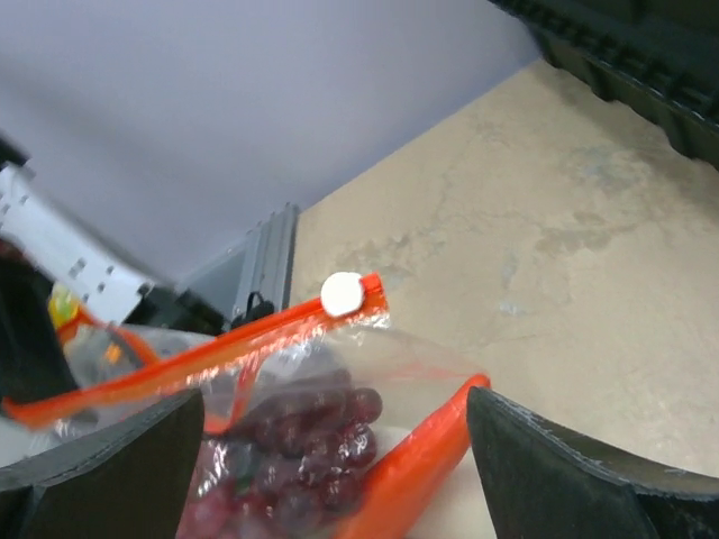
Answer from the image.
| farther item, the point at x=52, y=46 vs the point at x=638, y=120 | The point at x=52, y=46. |
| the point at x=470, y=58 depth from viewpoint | 60 centimetres. |
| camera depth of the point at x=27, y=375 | 19 centimetres. |
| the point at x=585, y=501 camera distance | 8 centimetres. |
